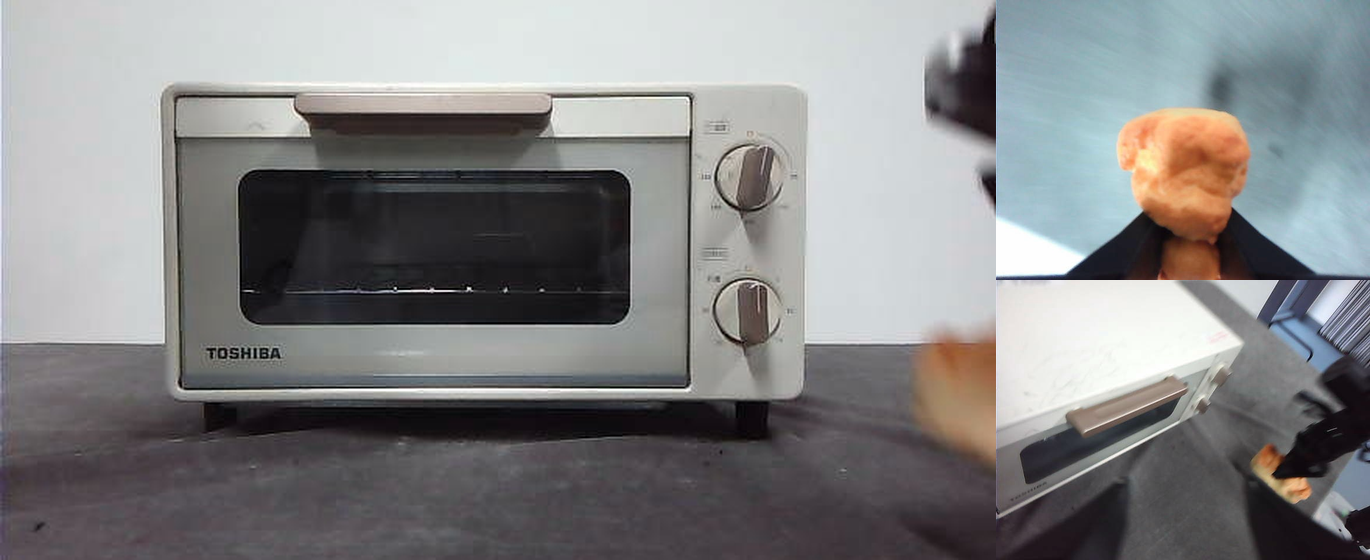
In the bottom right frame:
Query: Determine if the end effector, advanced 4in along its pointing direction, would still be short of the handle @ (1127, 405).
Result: Yes.
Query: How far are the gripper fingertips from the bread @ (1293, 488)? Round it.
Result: It's 39cm.
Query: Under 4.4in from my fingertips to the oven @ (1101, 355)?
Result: No.
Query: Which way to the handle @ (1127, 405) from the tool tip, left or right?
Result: That's left.
